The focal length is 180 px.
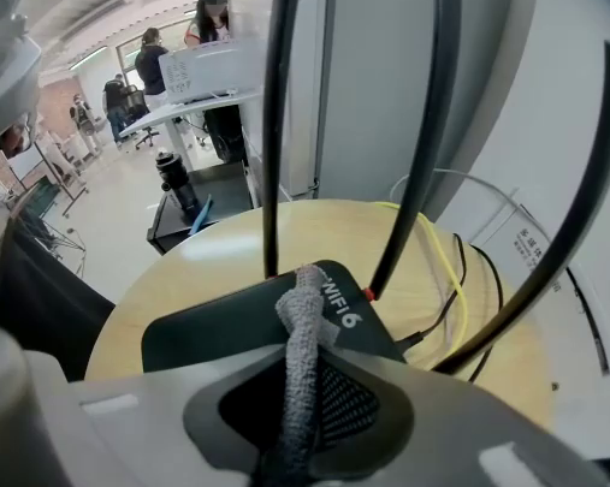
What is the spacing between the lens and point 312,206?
26.1 cm

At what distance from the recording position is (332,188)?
363mm

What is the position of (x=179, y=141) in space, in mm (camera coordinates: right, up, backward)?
(-708, 599, -850)

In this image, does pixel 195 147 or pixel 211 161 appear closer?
pixel 211 161

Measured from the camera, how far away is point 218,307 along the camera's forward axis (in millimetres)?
119

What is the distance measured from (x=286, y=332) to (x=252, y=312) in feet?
0.10

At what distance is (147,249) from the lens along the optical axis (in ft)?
4.00

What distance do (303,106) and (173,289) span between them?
10.95 inches

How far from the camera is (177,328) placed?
0.11 m

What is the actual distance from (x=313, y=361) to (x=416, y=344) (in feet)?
0.41

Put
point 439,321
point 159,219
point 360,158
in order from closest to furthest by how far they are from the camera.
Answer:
point 439,321 < point 360,158 < point 159,219

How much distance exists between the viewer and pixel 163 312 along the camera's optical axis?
15.4 cm

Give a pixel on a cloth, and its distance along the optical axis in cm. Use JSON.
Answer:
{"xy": [295, 410], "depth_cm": 7.1}

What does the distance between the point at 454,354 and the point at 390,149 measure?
0.39 meters

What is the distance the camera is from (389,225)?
243 millimetres

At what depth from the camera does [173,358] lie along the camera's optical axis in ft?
0.30

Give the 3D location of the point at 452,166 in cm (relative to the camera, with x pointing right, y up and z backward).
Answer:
(46.8, 25.2, -46.9)
